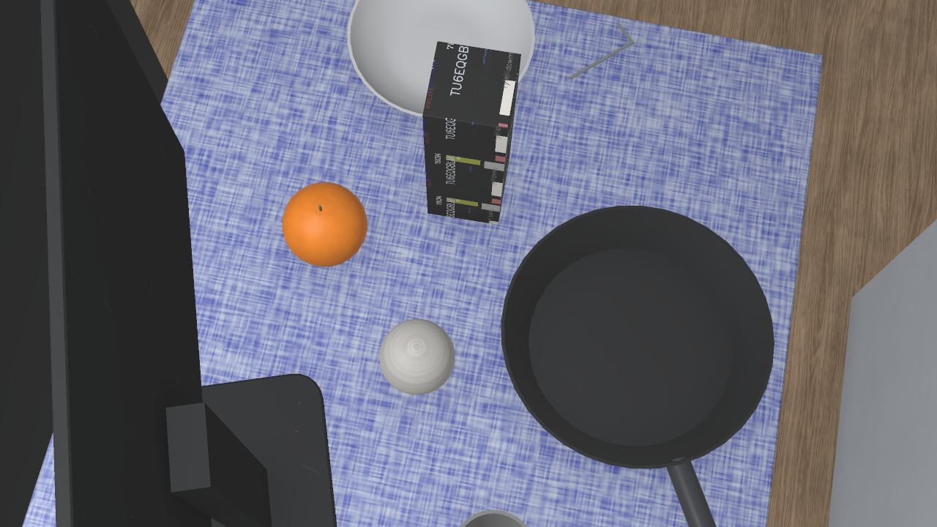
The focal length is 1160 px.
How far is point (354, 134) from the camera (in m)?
1.13
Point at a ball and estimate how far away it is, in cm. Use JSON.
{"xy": [416, 356], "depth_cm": 98.9}
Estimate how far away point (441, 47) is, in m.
0.93
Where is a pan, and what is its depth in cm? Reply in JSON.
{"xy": [639, 342], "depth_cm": 106.0}
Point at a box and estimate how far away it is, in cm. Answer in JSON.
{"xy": [468, 130], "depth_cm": 91.9}
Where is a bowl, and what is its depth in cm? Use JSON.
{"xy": [412, 35], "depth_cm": 116.1}
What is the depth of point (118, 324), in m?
0.67
